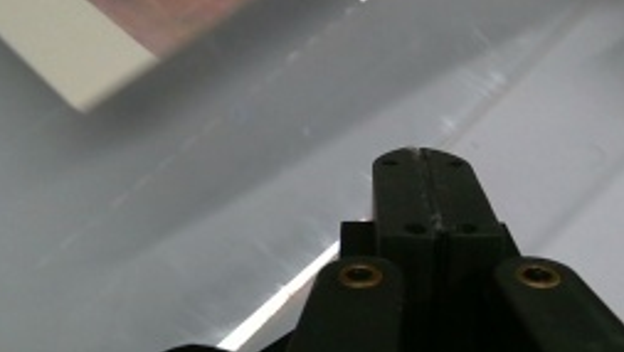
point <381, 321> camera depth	6.3 centimeters
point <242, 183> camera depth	17.5 centimeters
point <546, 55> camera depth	23.1 centimeters
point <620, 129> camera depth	21.0 centimeters
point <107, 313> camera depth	14.7 centimeters
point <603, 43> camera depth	24.2 centimeters
